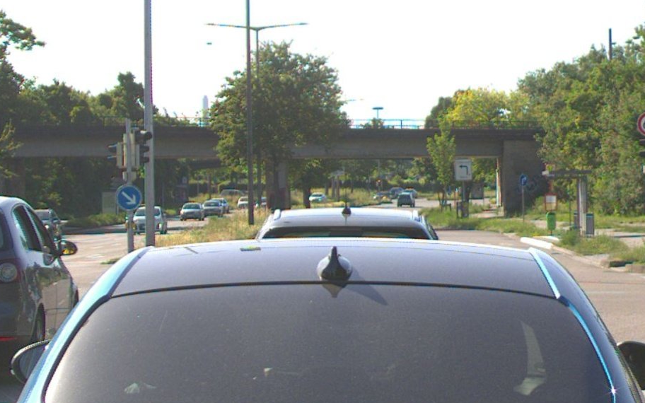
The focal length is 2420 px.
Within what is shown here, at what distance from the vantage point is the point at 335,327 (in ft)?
17.0

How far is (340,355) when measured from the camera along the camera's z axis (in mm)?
4845

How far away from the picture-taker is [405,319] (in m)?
5.22

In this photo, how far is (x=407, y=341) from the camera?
5078 mm

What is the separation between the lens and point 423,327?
5264 millimetres

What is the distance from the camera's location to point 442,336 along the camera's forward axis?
525cm

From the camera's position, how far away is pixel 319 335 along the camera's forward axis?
5.08 meters

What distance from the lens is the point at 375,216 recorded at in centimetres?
1617

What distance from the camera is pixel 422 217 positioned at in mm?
16495
